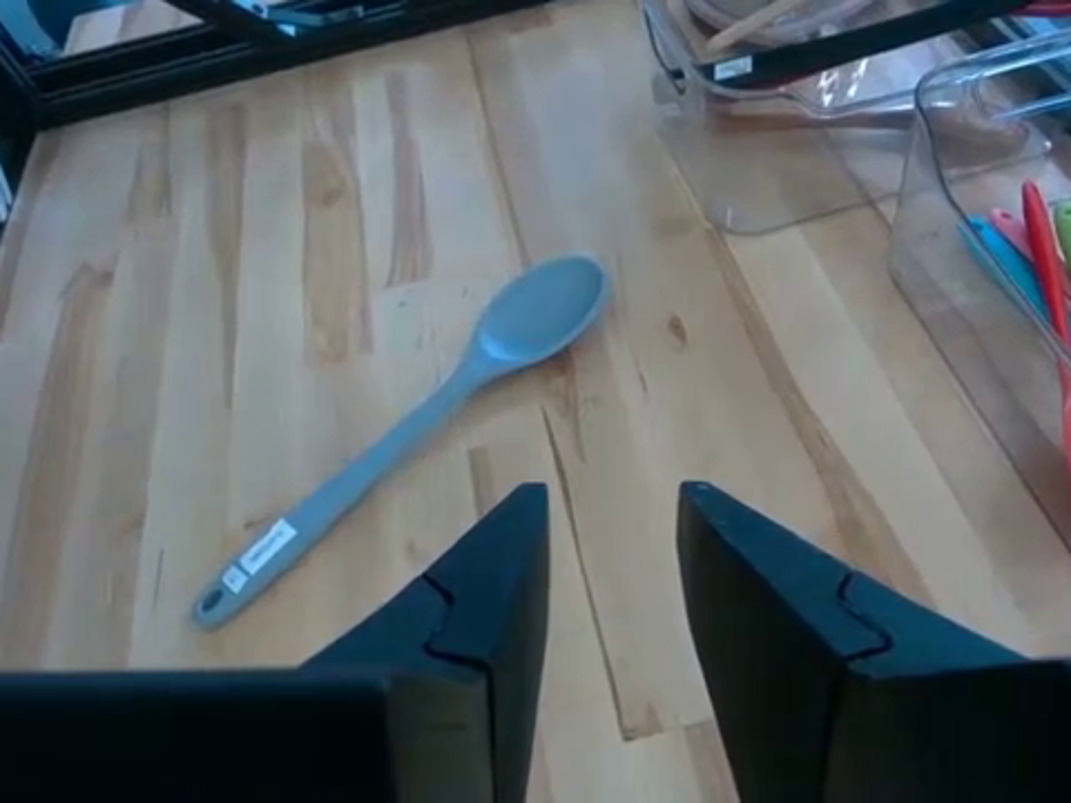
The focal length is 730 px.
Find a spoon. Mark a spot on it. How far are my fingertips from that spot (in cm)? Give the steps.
Where the fingertips would meet: pixel (628, 519), depth ≈ 10.9 cm
Spoon: pixel (545, 308), depth ≈ 41.2 cm
Forward = object depth - fingertip depth = 41.2 - 10.9 = 30.3 cm
Right of the fingertips ≈ -1.7 cm
Down from the fingertips ≈ -6.8 cm
Total distance = √(forward² + right² + down²) = √(30.3² + (-1.7)² + (-6.8)²) = 31.1 cm
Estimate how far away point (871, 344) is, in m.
0.385
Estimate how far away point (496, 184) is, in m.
0.494
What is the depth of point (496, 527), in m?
0.087
